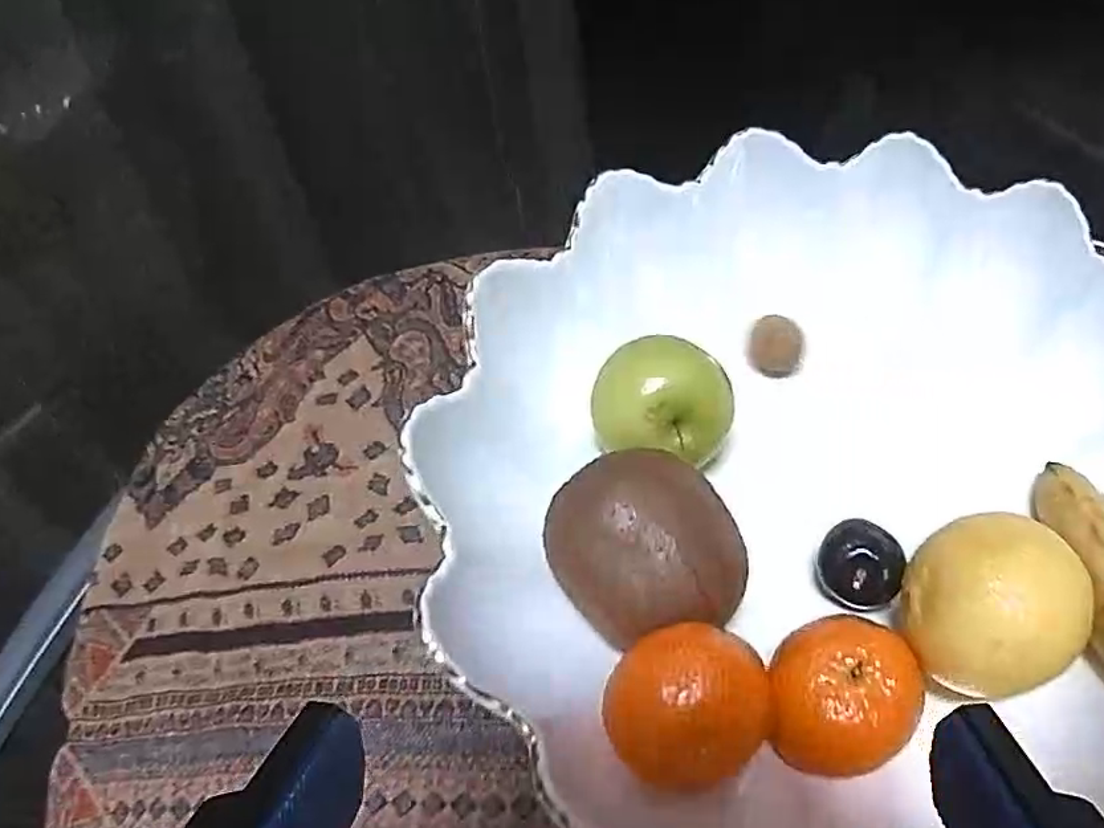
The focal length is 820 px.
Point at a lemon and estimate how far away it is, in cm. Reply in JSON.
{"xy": [998, 600], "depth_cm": 20.6}
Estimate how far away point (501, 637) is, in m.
0.22
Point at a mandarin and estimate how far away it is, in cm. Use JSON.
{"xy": [689, 702], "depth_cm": 20.0}
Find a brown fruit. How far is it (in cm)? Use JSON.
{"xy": [644, 546], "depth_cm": 22.5}
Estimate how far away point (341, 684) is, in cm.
25.8
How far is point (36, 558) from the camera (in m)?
0.33
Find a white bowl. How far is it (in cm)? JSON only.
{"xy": [976, 350], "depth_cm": 29.7}
